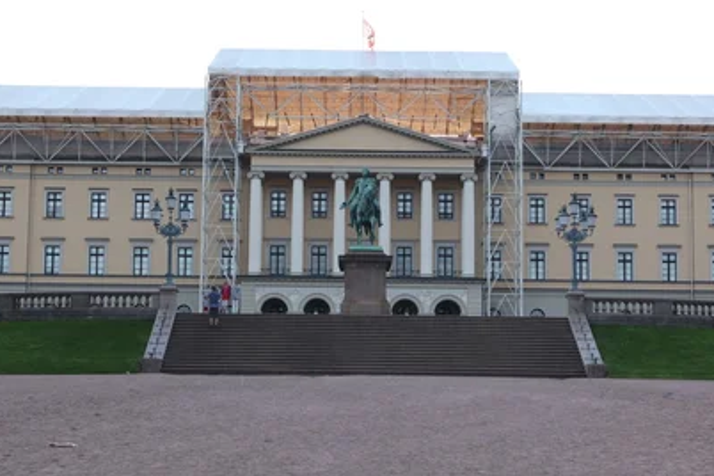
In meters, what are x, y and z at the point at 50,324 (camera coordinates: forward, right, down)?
(40.87, -11.36, 3.20)

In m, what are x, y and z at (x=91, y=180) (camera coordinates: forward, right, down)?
(72.85, -17.50, -3.80)

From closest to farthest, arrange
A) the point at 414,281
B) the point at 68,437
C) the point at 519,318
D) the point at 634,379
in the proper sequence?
the point at 68,437, the point at 634,379, the point at 519,318, the point at 414,281

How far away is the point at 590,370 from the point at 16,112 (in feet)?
165

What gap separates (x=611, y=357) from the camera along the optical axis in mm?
34940

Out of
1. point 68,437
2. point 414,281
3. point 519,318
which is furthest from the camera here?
point 414,281

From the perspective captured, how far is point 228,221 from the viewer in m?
72.7

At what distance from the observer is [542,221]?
240 feet

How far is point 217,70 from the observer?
66566 millimetres

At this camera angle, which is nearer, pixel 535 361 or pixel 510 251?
pixel 535 361

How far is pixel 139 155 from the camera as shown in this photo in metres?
73.4

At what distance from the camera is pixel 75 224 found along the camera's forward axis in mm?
72663

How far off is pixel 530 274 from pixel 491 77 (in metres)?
13.7

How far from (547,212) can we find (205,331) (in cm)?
4123

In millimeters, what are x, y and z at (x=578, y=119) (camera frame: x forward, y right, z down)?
(71777, 14427, -7705)

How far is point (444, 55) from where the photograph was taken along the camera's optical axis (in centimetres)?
7393

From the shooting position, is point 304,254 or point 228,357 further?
point 304,254

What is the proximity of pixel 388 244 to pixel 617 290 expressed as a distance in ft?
50.8

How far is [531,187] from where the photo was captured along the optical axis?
240ft

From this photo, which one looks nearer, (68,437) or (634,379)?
(68,437)

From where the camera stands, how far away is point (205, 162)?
66127 mm

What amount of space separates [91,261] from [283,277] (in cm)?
1428

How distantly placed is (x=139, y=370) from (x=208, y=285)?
38.0 metres
